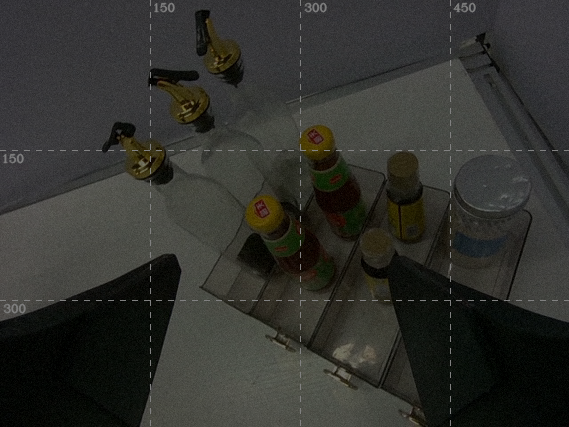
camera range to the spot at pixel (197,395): 45 centimeters.
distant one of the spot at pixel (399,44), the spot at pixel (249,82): The spot at pixel (399,44).
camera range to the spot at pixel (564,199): 42 centimeters.
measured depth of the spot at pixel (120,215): 63 centimeters.
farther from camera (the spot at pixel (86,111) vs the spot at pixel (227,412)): The spot at pixel (86,111).
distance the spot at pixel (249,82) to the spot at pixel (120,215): 42 centimeters.
